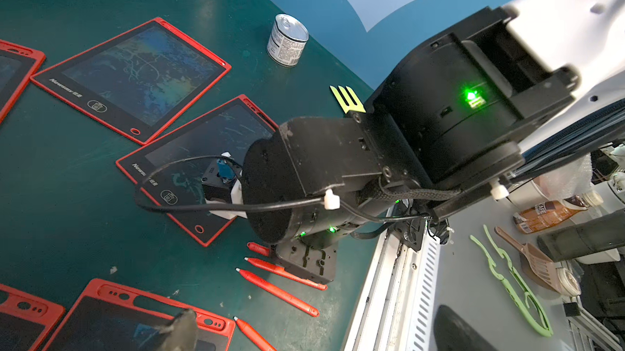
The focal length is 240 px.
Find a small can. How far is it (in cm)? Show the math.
Position in the image: (287, 41)
Endpoints: (271, 33), (303, 48)
Apparent span = √((303 - 271)² + (48 - 33)²) = 35 px
Physical span ≈ 6.9 cm
Depth = focal length × physical span / apparent span = 240 × 6.9 / 35 = 47.3 cm
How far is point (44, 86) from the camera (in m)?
0.287
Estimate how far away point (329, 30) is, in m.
0.634
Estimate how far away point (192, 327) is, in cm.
8.3
